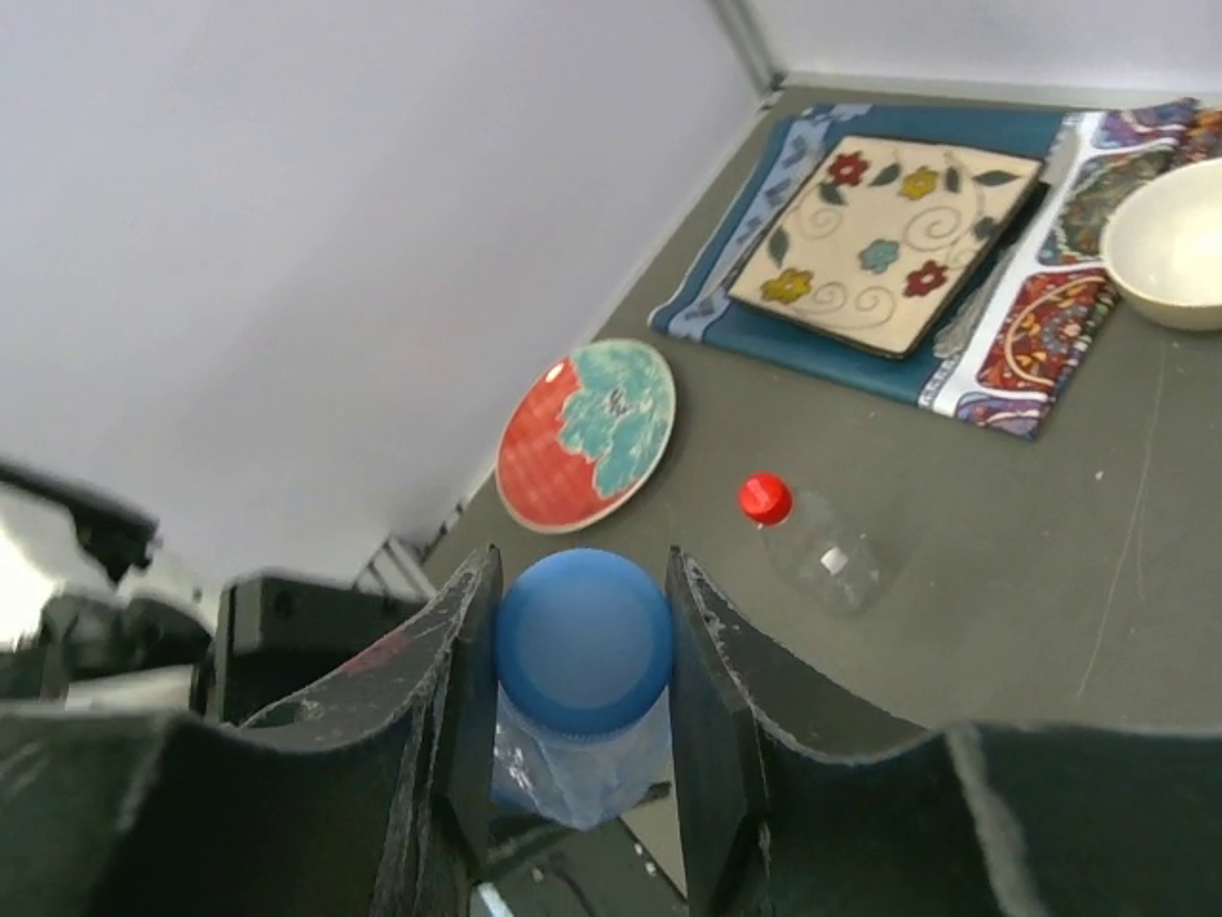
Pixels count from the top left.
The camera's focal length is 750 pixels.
Report the depth value at the bottle near column 825, row 558.
A: 1.002 m
B: 0.485 m
Answer:
B
checking depth order, the blue cap near column 583, row 619 or the red cap near column 766, row 497 nearer the camera?
A: the blue cap
B: the red cap
Answer:
A
Quick check: width of the red cap near column 766, row 497?
A: 0.053 m
B: 0.030 m
Answer:
B
